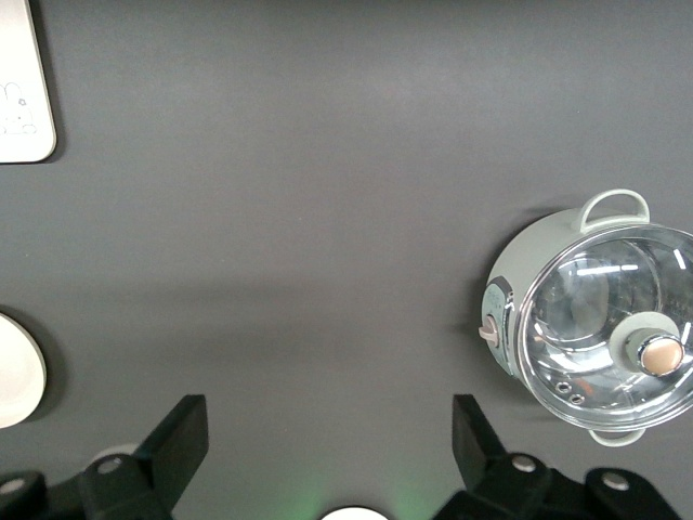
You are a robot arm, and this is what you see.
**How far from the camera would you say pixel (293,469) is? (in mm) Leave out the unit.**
659

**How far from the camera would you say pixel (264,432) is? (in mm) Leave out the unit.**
644

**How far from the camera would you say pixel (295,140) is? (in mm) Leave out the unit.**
538

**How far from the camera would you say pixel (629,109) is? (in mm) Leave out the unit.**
518

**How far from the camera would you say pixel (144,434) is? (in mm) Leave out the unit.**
650

